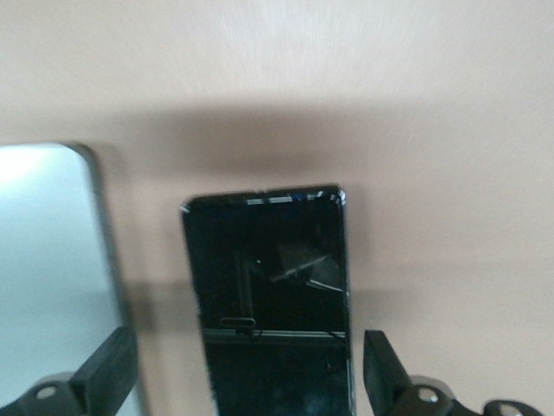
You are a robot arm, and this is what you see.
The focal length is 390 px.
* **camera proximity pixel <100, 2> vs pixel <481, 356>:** pixel <100, 2>
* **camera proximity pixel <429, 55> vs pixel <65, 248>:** pixel <429, 55>
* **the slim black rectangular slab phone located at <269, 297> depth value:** 167 mm
